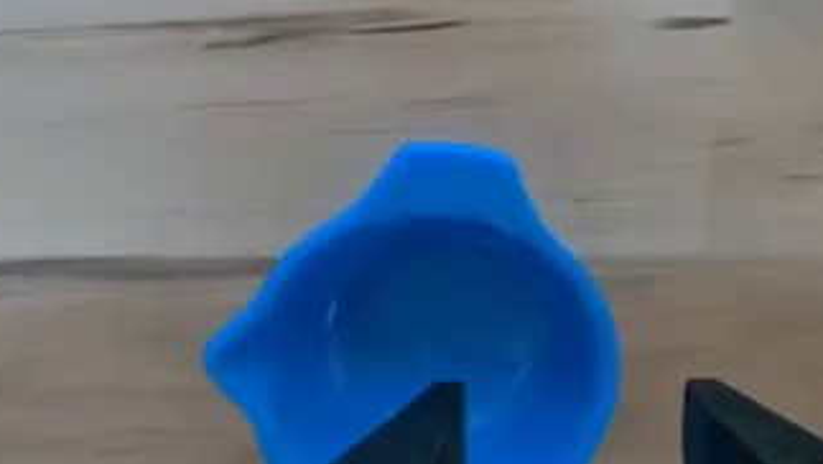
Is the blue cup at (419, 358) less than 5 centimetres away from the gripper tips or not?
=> yes
